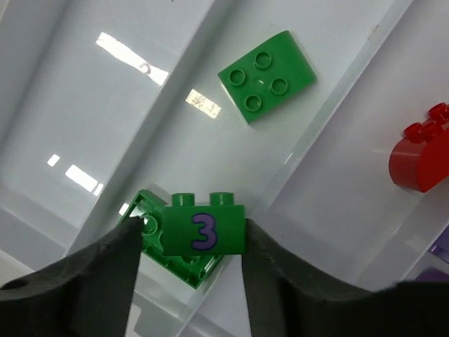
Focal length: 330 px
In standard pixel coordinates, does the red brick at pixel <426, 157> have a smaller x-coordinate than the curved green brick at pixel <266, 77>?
no
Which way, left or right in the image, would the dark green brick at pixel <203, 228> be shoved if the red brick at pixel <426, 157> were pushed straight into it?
left
